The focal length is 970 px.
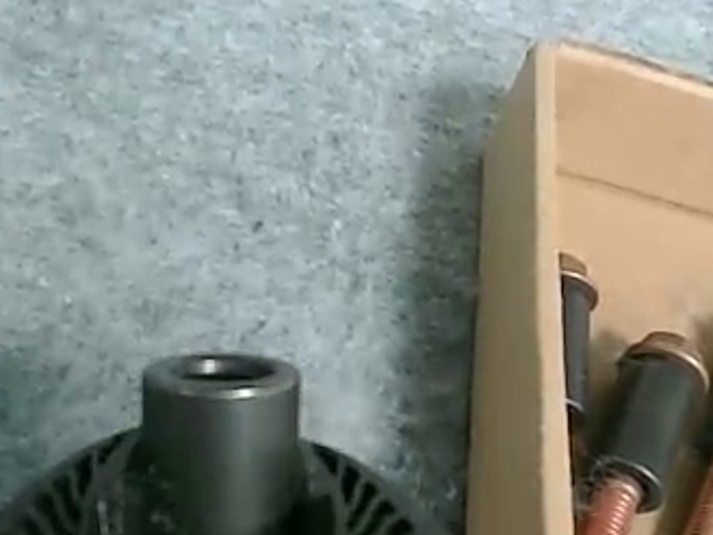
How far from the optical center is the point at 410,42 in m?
0.30

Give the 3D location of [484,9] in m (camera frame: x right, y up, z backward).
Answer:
(0.041, 0.084, -0.325)

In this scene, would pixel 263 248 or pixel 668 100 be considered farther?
pixel 668 100

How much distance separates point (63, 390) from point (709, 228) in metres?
0.19

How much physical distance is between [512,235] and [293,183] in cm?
5.8

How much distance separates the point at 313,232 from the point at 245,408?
134 mm

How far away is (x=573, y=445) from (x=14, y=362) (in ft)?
0.41

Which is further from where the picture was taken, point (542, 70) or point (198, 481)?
point (542, 70)

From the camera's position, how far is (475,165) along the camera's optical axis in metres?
0.28

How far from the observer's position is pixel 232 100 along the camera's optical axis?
0.26 m

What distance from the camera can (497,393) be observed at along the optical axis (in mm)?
209

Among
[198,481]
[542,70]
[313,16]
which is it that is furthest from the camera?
[313,16]

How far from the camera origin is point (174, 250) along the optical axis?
0.740ft

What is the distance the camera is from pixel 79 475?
0.11m

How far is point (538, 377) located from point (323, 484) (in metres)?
0.08

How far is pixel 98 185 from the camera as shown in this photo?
9.05 inches

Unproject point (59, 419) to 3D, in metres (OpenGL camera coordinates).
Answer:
(-0.059, -0.030, -0.191)

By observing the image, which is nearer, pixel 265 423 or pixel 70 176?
pixel 265 423

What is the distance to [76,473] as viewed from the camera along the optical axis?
0.11m

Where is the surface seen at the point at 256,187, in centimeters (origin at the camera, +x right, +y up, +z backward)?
(-2.5, 2.0, -24.6)

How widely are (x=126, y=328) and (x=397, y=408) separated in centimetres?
6.3

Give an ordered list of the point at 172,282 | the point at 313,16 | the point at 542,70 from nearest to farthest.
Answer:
the point at 172,282 → the point at 542,70 → the point at 313,16

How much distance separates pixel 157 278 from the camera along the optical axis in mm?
219
